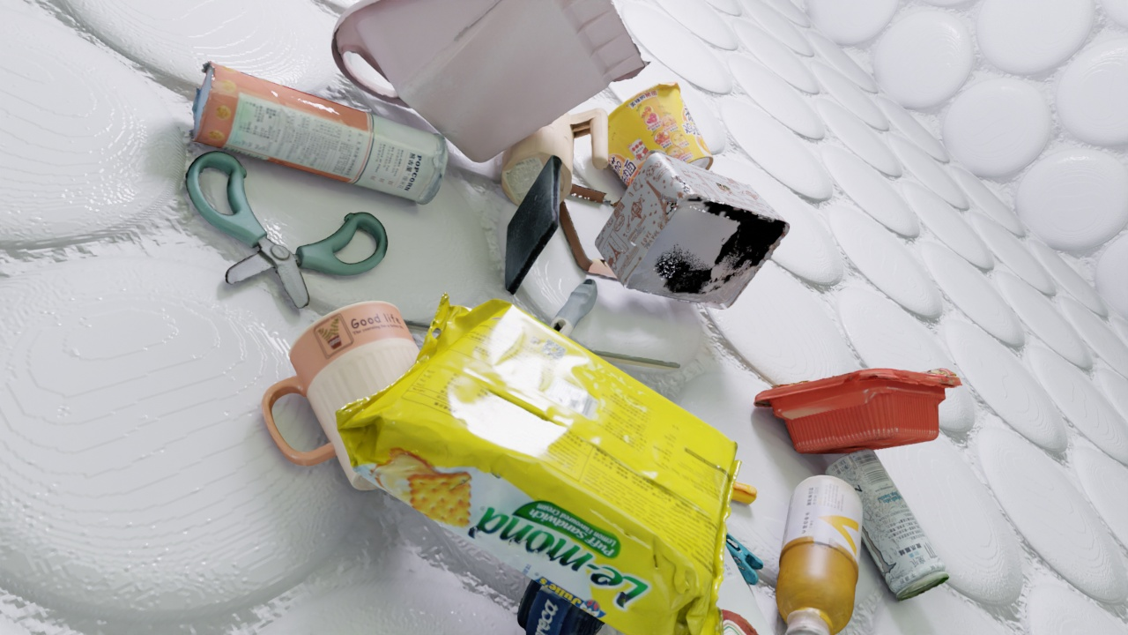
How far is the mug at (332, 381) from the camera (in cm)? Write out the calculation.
Edges: (364, 301), (311, 465)
Physical span ≈ 11.8 cm
Apparent span = √((364 − 311)² + (465 − 301)²) = 172 px
Focal length ≈ 810 px
Distance from the camera = focal length × physical span ÷ apparent span = 810 × 11.8 ÷ 172 = 55.6 cm
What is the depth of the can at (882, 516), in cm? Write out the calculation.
Edges: (848, 453), (925, 591)
Physical span ≈ 16.3 cm
Apparent span = √((925 − 848)² + (591 − 453)²) = 158 px
Distance from the camera = focal length × physical span ÷ apparent span = 810 × 16.3 ÷ 158 = 83.6 cm
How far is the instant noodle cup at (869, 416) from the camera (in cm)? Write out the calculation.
Edges: (756, 406), (960, 381)
Physical span ≈ 22.3 cm
Apparent span = √((960 − 756)² + (406 − 381)²) = 206 px
Distance from the camera = focal length × physical span ÷ apparent span = 810 × 22.3 ÷ 206 = 87.7 cm
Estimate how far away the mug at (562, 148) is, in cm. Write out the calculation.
Edges: (501, 187), (607, 122)
Physical span ≈ 14.0 cm
Apparent span = √((607 − 501)² + (187 − 122)²) = 124 px
Distance from the camera = focal length × physical span ÷ apparent span = 810 × 14.0 ÷ 124 = 91.5 cm
